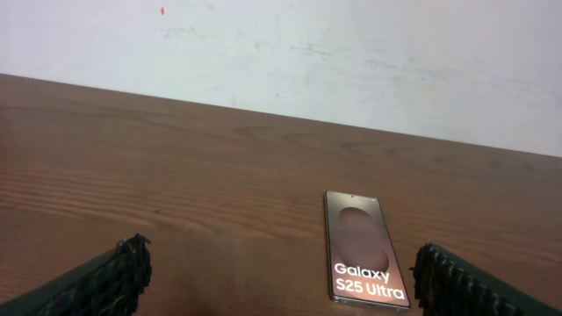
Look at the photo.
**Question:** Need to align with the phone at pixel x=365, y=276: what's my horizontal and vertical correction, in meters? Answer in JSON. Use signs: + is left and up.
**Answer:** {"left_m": -0.087, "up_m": -0.169}

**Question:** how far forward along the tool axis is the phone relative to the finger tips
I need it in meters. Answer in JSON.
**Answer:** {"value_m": 0.142}

